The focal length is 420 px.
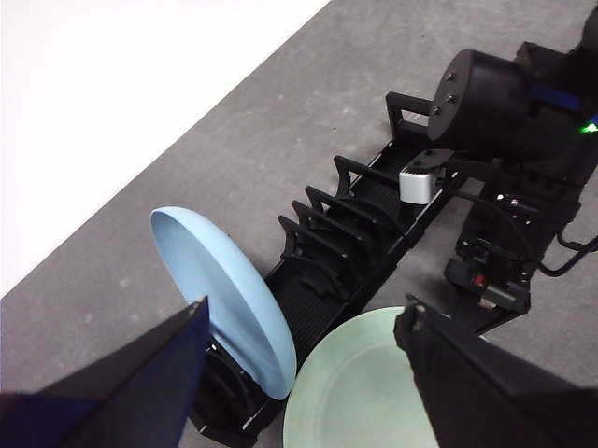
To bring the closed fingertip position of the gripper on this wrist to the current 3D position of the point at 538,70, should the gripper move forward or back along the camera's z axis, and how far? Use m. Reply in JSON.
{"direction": "forward", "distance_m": 0.115}

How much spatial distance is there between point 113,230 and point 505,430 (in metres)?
0.720

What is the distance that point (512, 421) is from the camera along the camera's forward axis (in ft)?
0.247

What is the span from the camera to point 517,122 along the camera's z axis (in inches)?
10.22

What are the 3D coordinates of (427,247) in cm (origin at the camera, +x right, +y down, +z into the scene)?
(13.2, 2.5, 46.3)

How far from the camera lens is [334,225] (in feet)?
1.414

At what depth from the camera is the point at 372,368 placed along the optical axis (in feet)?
1.345

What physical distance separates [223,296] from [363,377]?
0.537 ft

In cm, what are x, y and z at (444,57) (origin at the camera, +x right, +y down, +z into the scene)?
(21.0, -25.6, 65.1)

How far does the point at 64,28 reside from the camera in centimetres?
62.6

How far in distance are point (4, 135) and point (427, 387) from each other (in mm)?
726

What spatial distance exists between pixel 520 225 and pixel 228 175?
0.476 m

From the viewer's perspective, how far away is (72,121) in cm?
68.3

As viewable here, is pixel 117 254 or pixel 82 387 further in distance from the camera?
pixel 117 254

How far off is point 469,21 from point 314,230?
473 mm

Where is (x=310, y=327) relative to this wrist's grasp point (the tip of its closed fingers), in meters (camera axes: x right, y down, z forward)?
(0.005, 0.083, 0.321)

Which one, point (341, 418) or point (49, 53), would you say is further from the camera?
point (49, 53)

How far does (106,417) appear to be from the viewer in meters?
0.075

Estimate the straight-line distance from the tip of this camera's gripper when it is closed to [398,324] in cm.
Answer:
3.3

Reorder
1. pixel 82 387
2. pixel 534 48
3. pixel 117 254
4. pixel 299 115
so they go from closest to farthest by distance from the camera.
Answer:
pixel 82 387 → pixel 534 48 → pixel 117 254 → pixel 299 115

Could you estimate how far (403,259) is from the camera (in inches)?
18.38

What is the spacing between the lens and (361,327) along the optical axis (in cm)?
41.9

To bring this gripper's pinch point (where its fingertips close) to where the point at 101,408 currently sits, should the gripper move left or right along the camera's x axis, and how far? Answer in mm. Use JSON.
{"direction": "left", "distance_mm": 35}

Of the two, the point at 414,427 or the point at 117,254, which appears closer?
the point at 414,427

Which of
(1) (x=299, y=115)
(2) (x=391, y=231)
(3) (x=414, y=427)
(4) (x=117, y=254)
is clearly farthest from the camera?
(1) (x=299, y=115)

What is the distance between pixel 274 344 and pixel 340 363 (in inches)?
5.22

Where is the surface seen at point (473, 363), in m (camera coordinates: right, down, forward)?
(0.034, 0.029, 0.088)
